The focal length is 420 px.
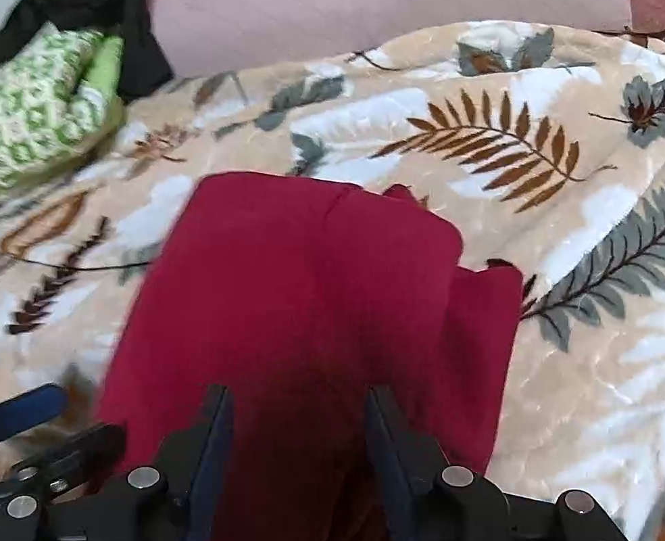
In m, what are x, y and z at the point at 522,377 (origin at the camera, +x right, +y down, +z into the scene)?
(0.103, 0.055, 0.201)

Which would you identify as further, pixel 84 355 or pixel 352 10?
pixel 352 10

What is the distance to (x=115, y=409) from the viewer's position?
0.611 feet

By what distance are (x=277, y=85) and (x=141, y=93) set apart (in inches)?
8.08

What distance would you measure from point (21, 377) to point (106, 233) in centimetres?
17.3

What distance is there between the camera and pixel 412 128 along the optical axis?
0.351 m

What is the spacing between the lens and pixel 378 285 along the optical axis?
7.44 inches

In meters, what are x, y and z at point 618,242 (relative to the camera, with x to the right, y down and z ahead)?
(0.189, -0.021, 0.228)

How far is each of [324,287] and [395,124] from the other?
8.58 inches

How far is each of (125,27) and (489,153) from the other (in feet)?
1.775

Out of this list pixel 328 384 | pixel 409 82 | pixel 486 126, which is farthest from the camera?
pixel 409 82

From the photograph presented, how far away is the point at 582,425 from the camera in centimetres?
17.2

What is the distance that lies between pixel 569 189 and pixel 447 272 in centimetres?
15.1

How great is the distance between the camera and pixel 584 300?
0.215m

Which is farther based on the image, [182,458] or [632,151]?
[632,151]

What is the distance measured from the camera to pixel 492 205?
280mm

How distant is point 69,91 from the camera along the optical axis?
0.457 m

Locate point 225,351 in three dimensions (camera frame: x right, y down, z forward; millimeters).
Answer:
(-51, 39, 191)

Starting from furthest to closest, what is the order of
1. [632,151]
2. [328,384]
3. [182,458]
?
[632,151] > [328,384] > [182,458]

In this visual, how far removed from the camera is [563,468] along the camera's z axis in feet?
0.530

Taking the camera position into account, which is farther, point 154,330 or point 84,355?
point 84,355

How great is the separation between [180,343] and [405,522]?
160 mm

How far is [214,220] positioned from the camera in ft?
0.825
